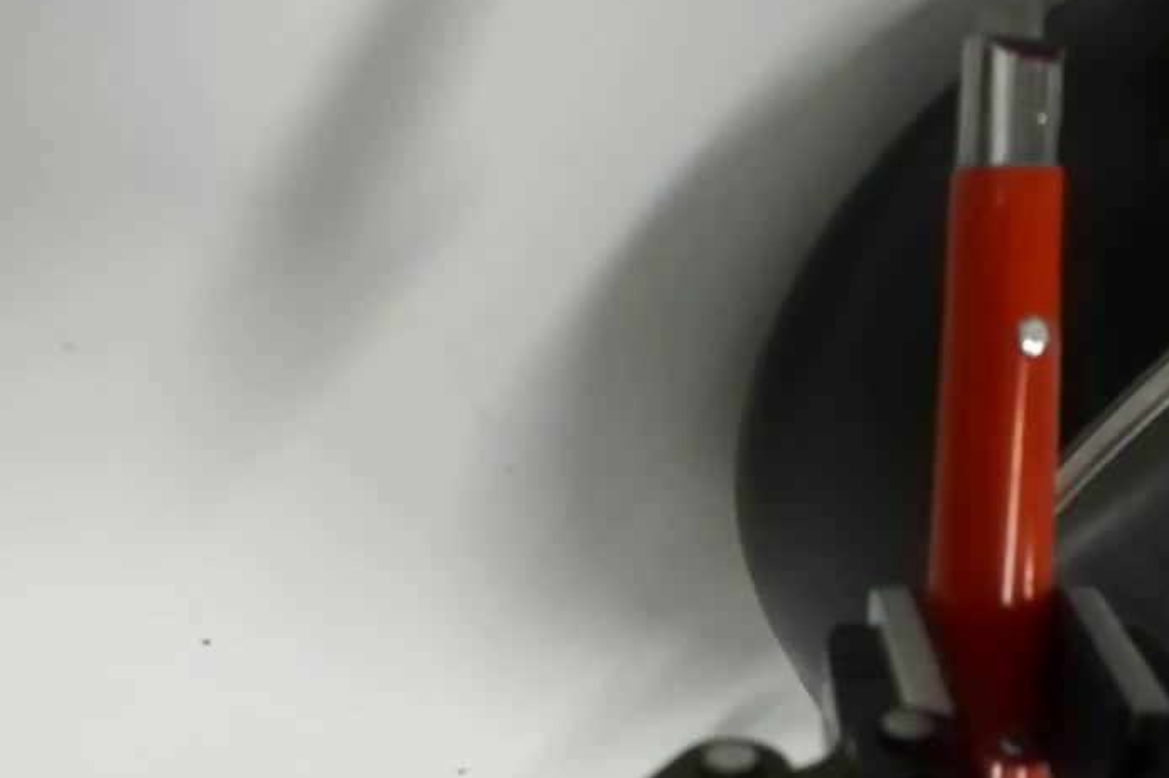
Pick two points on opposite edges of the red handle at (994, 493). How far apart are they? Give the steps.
Physical size ≈ 1.5 cm
Opposite edges: (934, 491), (1053, 495)
Apparent size = sqrt((1053 - 934)^2 + (495 - 491)^2) = 119 px
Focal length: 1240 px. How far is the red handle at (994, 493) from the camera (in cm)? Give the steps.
Distance from the camera = focal length * physical size / apparent size = 1240 * 1.5 / 119 = 15.6 cm
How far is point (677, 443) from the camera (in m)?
0.320
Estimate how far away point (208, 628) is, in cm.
29.3
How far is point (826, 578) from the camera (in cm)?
26.9
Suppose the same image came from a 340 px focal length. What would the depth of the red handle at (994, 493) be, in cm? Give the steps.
Distance from the camera = focal length * physical size / apparent size = 340 * 1.5 / 119 = 4.3 cm
